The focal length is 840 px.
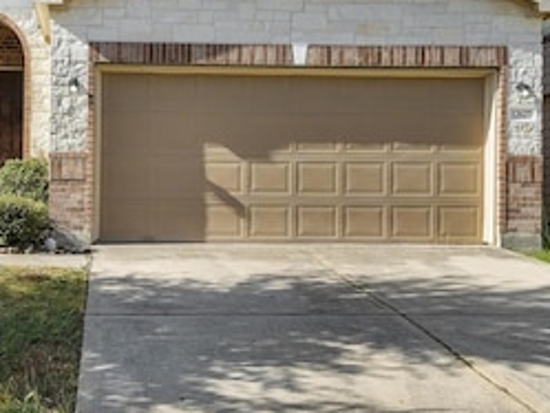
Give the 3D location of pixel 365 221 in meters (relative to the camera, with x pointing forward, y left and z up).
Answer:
(12.03, -1.22, -0.21)

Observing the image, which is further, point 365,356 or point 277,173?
point 277,173

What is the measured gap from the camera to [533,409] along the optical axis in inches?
205

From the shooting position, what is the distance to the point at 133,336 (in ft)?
21.1

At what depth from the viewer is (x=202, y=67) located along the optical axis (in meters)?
11.4

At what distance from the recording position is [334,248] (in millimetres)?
11530

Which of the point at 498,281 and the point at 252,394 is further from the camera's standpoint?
the point at 498,281

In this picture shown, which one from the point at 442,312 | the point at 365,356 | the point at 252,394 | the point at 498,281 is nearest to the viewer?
the point at 252,394

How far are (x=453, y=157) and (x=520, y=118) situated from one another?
100 cm

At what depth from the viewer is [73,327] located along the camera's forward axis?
6.55 meters

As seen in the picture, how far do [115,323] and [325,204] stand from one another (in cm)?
557

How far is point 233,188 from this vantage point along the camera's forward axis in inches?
459

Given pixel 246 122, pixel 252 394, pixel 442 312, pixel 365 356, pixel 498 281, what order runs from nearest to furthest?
pixel 252 394 < pixel 365 356 < pixel 442 312 < pixel 498 281 < pixel 246 122

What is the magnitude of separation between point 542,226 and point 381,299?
4869 mm

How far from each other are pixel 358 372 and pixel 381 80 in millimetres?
6917

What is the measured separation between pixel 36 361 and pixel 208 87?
6651 mm

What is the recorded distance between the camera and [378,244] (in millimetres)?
11994

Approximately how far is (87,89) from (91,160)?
96 centimetres

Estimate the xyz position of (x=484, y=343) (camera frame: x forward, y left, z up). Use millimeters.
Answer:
(6739, -1567, -1042)

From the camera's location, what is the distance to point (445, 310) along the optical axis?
25.8 ft

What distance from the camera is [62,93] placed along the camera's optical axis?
1095 cm

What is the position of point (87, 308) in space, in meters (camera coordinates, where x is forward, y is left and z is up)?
(7.29, 1.67, -0.90)

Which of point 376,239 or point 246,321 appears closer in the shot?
point 246,321
